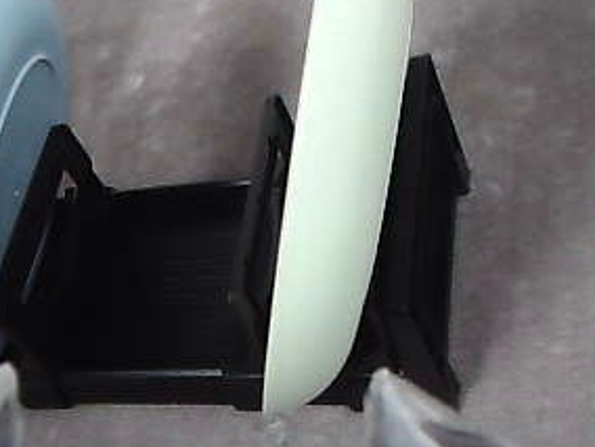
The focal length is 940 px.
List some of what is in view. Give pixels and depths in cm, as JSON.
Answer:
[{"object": "rack", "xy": [141, 271], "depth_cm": 46.8}]

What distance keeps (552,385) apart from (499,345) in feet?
0.086

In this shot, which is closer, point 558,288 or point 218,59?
point 558,288

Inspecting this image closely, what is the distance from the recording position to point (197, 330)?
43.5 centimetres

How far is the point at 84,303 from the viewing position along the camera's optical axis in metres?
0.456

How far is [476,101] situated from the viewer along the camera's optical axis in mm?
466

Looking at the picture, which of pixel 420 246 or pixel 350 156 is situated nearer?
pixel 350 156

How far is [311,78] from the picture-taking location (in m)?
0.249

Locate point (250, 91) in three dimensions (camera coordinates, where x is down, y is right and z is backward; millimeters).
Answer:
(-74, -26, -528)

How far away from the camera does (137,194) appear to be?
479 mm

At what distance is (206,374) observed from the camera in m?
0.399

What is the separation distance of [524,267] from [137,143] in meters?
0.235

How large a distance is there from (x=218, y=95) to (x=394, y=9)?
0.275 meters

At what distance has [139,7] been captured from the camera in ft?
1.998

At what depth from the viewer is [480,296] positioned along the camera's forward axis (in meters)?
0.404

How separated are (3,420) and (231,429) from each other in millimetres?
300

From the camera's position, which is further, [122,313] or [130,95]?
[130,95]

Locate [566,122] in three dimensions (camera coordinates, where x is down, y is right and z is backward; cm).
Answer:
(-4.5, 12.0, -44.1)
